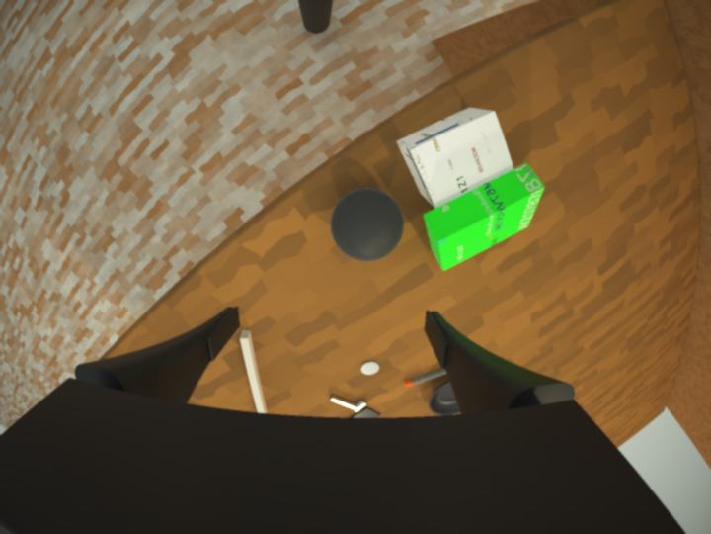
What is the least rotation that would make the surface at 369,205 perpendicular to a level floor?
38 deg.
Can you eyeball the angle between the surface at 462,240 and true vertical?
51 deg.
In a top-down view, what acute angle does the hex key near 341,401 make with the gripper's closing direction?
37 deg.
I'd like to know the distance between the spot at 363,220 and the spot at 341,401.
25.4cm.
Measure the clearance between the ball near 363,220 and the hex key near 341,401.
20.1cm.
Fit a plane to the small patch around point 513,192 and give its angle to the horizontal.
51 deg.
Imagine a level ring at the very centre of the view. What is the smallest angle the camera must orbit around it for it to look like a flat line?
61 deg.
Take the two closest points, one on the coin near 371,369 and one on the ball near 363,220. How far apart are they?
14.9cm.
